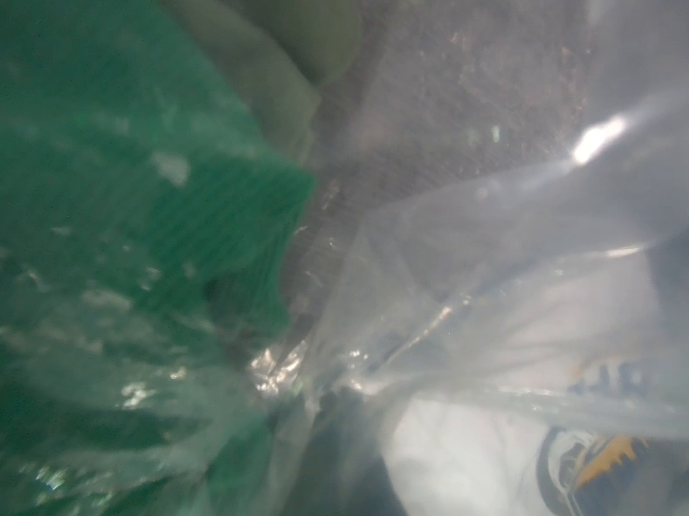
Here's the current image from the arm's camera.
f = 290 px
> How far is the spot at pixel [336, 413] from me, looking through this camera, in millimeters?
84mm
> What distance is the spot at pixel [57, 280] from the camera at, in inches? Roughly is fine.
2in
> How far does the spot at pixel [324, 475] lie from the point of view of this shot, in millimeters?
64mm
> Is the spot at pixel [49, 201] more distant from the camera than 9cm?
No
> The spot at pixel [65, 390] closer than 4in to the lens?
Yes
